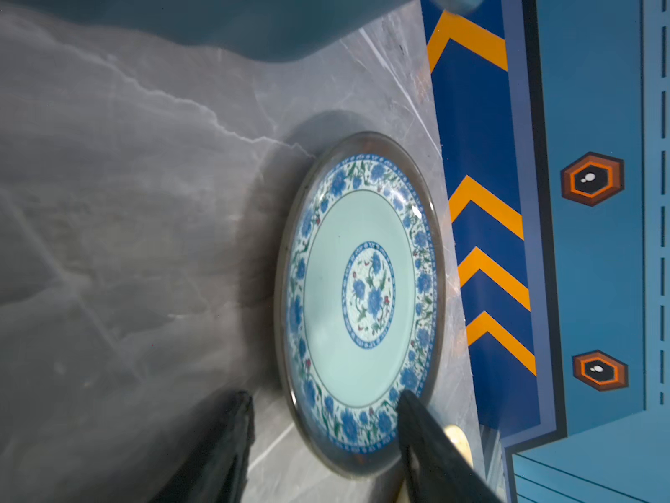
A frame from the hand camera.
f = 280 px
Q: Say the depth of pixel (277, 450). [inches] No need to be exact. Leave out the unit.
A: 4
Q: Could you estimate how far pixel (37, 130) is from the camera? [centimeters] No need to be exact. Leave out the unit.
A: 6
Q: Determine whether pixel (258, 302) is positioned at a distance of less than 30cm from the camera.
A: yes
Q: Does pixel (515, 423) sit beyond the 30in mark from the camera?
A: no
